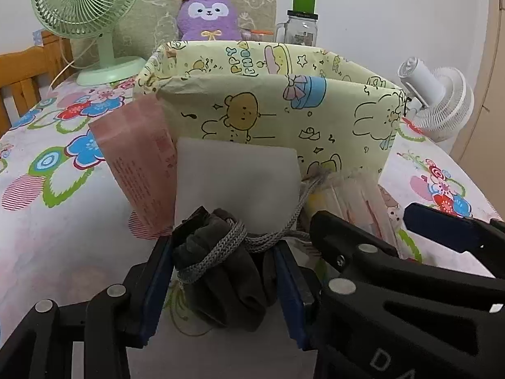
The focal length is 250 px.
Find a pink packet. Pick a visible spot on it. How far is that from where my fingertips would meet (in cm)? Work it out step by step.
Where the fingertips would meet: pixel (220, 244), depth ≈ 13.1 cm
Pink packet: pixel (139, 163), depth ≈ 13.0 cm
Ahead = object depth - fingertip depth = 13.0 - 13.1 = -0.1 cm
Right of the fingertips ≈ -4.3 cm
Down from the fingertips ≈ -4.3 cm
Straight-line distance = √(ahead² + right² + down²) = √((-0.1)² + (-4.3)² + (-4.3)²) = 6.1 cm
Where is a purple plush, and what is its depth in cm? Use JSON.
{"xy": [208, 16], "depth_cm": 46.6}
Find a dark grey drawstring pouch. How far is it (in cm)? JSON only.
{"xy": [222, 278], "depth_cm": 10.4}
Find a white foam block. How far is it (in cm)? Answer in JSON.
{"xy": [236, 179], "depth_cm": 13.3}
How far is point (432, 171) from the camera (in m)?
0.234
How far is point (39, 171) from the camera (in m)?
0.226
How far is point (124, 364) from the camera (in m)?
0.049
